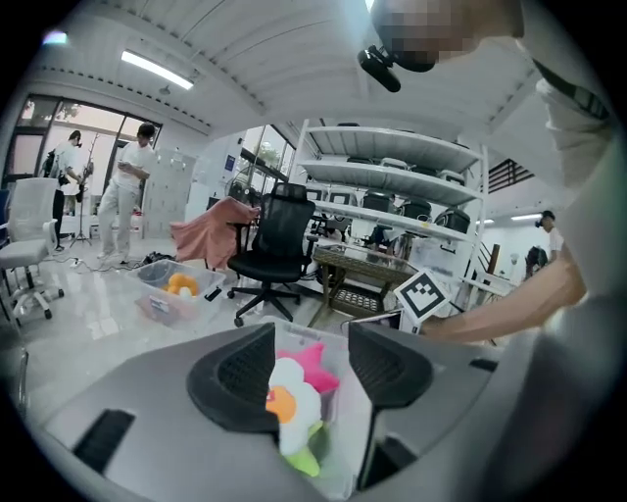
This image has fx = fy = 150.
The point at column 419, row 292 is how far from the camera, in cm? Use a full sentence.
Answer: The estimated depth of the point at column 419, row 292 from the camera is 19.4 cm.
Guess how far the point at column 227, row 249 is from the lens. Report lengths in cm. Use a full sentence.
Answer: From where the picture was taken, the point at column 227, row 249 is about 119.2 cm away.
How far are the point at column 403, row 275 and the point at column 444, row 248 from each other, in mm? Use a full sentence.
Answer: Measured in 3D, the distance from the point at column 403, row 275 to the point at column 444, row 248 is 988 mm.
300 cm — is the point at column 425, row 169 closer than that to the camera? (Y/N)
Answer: Y
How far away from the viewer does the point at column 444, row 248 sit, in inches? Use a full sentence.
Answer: Looking through the camera, the point at column 444, row 248 is about 45.7 in away.
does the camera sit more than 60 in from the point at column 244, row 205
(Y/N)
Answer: N
